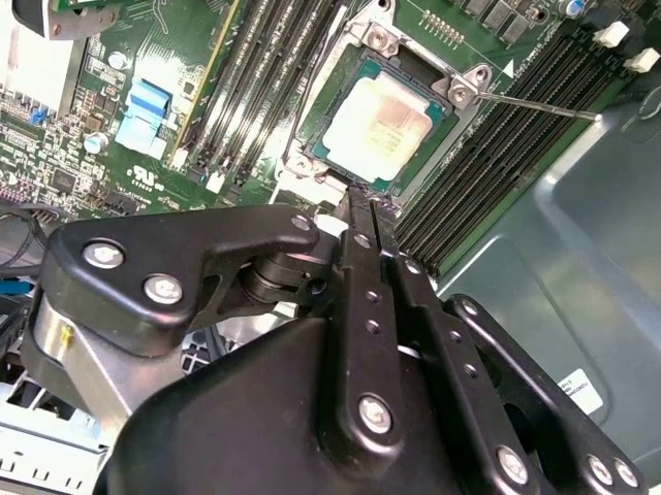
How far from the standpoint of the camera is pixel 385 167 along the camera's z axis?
0.210 metres

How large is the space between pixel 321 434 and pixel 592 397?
13.0 centimetres

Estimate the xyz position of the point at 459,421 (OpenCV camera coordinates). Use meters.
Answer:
(0.023, 0.031, 0.072)

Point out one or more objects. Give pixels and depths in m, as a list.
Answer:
- cpu (377, 128): 0.198 m

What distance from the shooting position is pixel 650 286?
5.76 inches

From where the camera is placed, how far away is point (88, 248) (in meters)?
0.069

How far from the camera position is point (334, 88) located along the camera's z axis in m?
0.194

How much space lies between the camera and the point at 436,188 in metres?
0.221

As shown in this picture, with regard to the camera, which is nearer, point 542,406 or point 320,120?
point 542,406

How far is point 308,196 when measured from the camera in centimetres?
21.5

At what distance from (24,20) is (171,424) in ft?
0.436

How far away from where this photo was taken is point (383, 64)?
185 mm

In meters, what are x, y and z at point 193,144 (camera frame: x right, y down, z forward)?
(-0.067, -0.050, 0.203)

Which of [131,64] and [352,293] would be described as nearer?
[352,293]

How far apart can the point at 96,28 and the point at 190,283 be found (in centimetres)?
13.0

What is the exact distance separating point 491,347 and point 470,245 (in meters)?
0.145

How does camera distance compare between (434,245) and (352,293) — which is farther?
(434,245)

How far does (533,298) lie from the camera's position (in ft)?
0.625
